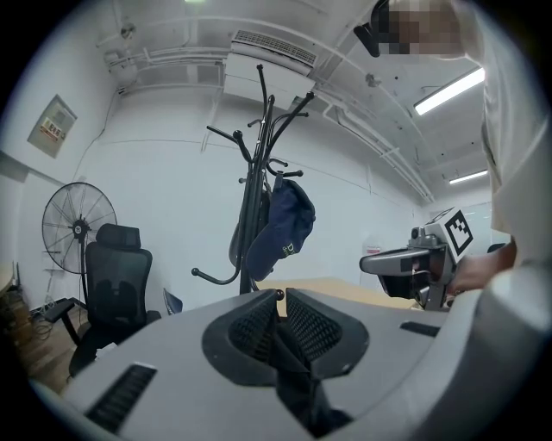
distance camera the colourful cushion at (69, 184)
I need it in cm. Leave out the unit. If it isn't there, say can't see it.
can't see it
In terms of depth, which comes first from the camera: the spot at (249, 114) or the spot at (298, 238)?
spot at (298, 238)
From where the camera is, is the spot at (331, 105) the more distant one compared to the spot at (280, 185)?
Yep
What's the camera's distance to the rack at (260, 173), in cm? Leave out the unit. If it isn't there, say can't see it.
34.8
